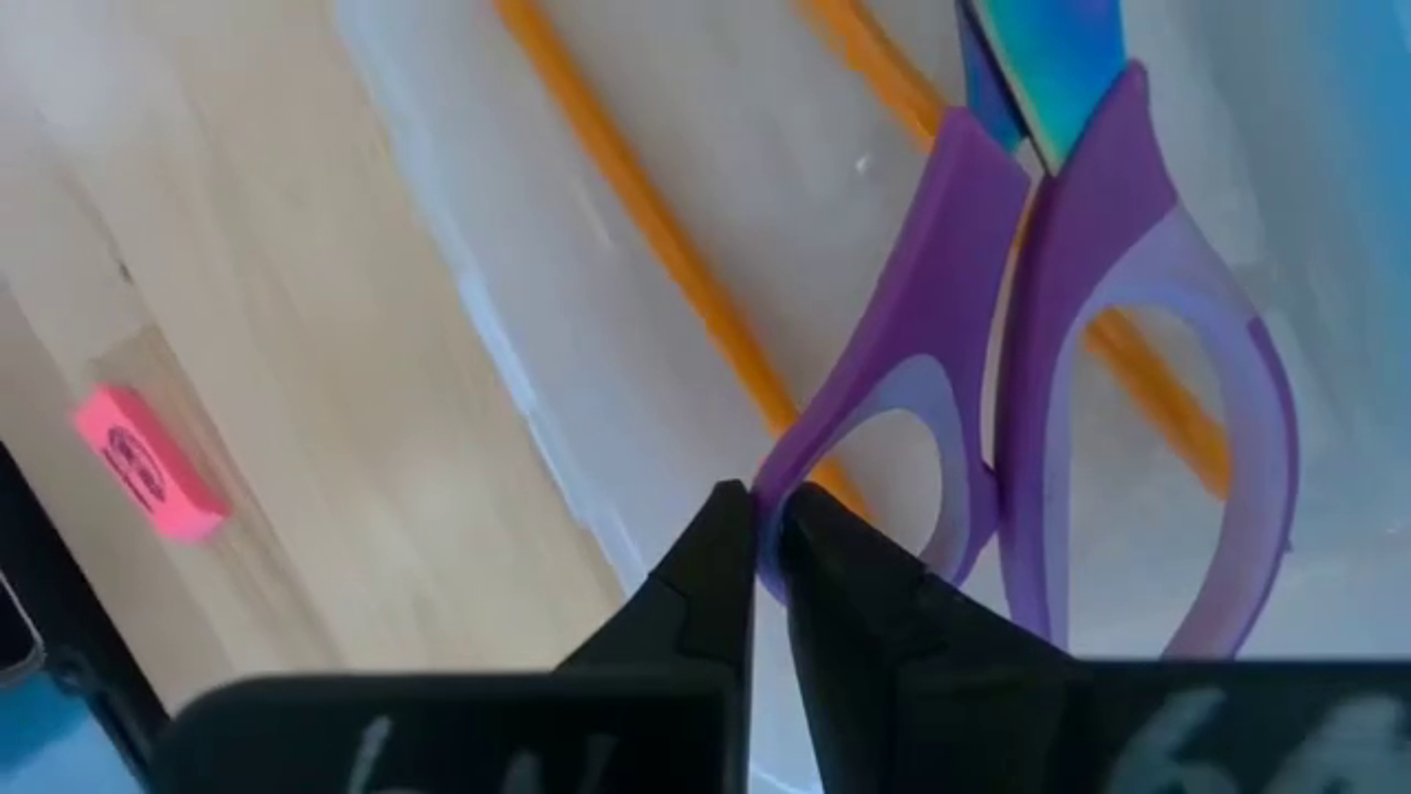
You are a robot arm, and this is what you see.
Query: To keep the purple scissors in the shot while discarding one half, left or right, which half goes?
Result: left
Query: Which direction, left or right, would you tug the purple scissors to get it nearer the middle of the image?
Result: left
